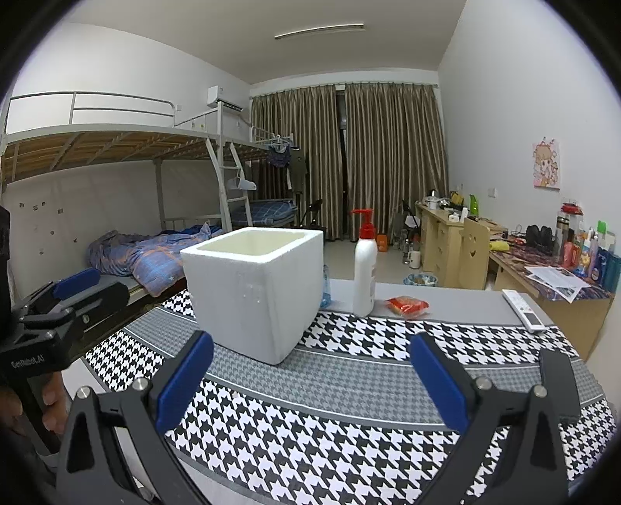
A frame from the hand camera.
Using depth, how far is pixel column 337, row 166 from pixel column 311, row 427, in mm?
~3869 millimeters

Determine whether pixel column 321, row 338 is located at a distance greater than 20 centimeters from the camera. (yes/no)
yes

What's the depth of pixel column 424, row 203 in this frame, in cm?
I'd estimate 284.5 centimeters.

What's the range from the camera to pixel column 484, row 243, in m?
Close to 0.874 meters.

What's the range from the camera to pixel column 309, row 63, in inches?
About 111.4 inches.

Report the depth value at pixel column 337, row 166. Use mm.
That's 3634 millimeters.

